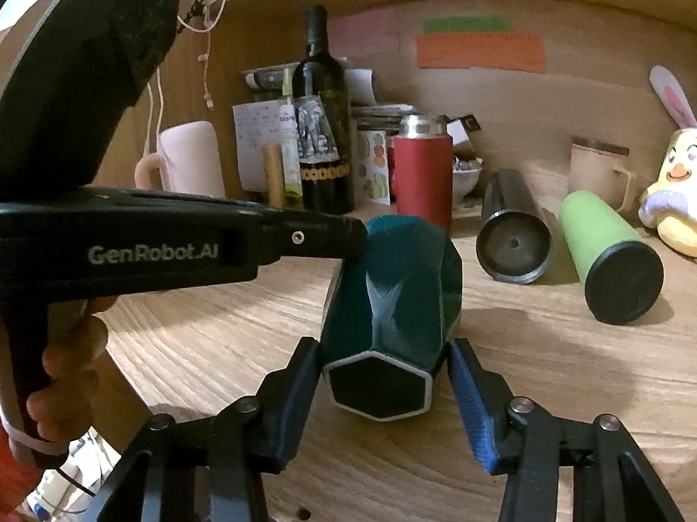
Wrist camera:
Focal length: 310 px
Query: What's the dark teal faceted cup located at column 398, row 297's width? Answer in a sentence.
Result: It measures about 2 inches.
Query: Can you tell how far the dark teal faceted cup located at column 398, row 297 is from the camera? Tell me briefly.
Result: Approximately 5 inches.
